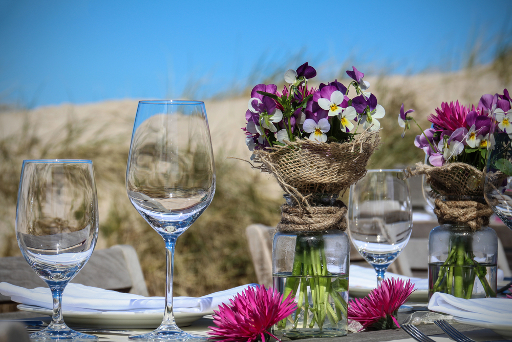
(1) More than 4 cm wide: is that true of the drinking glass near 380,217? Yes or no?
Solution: yes
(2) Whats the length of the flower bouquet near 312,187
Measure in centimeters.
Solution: 26.5
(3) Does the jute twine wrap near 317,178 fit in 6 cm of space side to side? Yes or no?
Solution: no
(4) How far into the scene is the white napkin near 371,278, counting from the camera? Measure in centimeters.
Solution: 98.2
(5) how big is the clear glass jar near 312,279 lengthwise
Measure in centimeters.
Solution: 13.2
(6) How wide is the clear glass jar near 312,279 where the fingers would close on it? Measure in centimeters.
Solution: 7.1
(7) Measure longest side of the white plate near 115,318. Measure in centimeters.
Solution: 20.3
